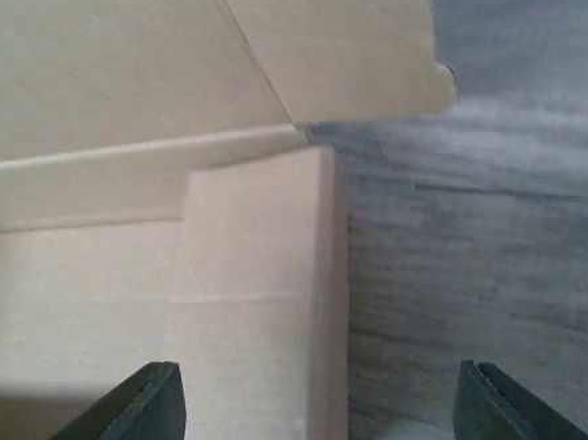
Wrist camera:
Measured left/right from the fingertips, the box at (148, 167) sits 5.5 centimeters to the left.
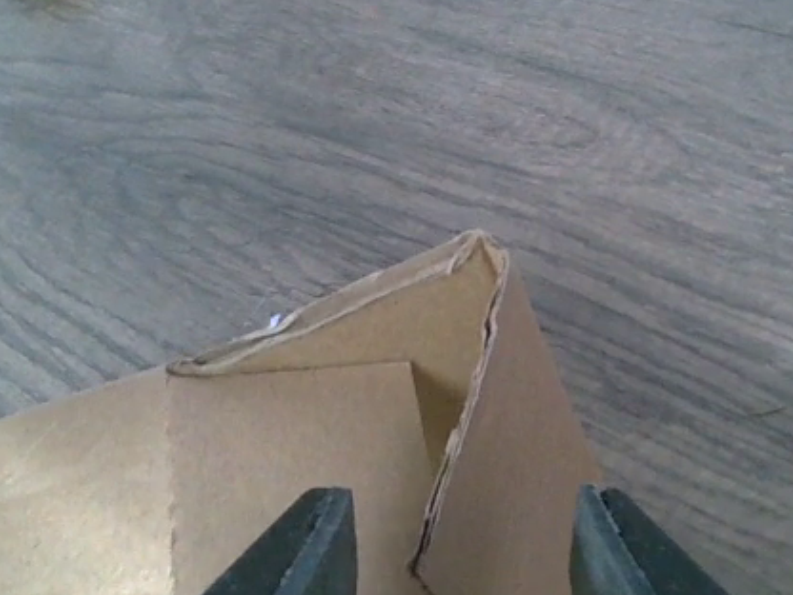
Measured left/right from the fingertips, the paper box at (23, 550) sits 6.8 centimeters to the left.
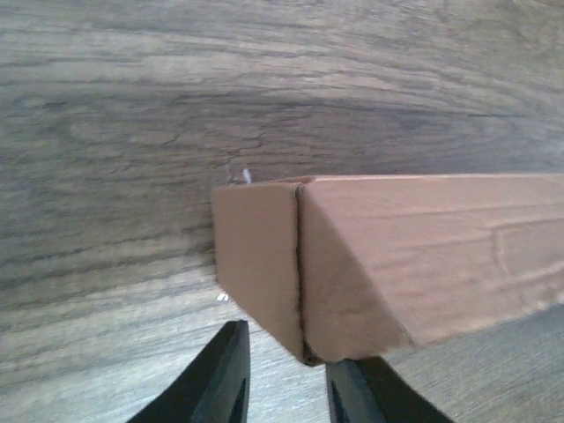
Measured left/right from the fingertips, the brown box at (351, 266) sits 1.4 centimeters to the right.
